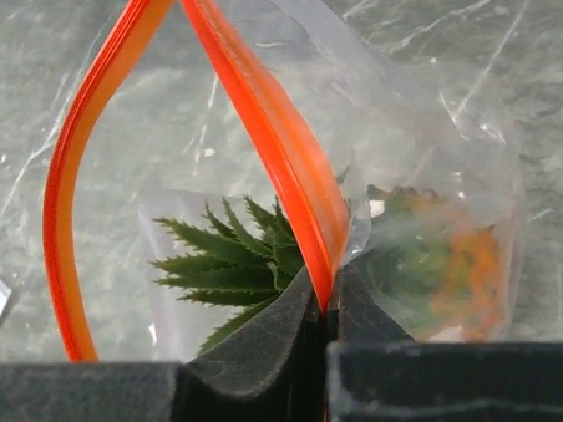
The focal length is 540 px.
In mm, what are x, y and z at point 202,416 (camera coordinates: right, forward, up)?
(-6, 43, -16)

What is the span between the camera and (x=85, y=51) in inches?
18.71

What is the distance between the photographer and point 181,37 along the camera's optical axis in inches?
17.18

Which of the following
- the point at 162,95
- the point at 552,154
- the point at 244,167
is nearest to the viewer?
the point at 552,154

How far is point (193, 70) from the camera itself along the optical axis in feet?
1.41

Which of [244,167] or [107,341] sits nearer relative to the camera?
[244,167]

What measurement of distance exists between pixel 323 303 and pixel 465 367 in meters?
0.08

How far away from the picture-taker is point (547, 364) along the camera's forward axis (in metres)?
0.03

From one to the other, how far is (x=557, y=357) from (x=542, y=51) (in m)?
0.34

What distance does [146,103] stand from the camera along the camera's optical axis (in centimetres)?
44.5

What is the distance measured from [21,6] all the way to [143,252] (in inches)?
10.18

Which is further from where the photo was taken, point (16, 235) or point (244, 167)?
point (16, 235)

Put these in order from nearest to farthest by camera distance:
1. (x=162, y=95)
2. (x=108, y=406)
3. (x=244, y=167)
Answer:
(x=108, y=406) < (x=244, y=167) < (x=162, y=95)

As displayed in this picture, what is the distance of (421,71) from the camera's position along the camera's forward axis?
0.35 meters

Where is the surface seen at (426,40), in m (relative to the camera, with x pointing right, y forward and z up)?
(0.099, 0.355, 0.116)

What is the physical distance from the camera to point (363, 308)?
0.349 feet

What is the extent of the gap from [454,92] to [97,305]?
1.042ft

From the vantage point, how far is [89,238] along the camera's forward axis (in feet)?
1.51

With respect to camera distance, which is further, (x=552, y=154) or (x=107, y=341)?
(x=107, y=341)

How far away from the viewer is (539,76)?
1.060 ft

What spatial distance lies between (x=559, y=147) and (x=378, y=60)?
13.4cm

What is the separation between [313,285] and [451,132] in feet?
0.83

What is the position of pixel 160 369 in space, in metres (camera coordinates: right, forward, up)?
(-0.008, 0.036, -0.010)
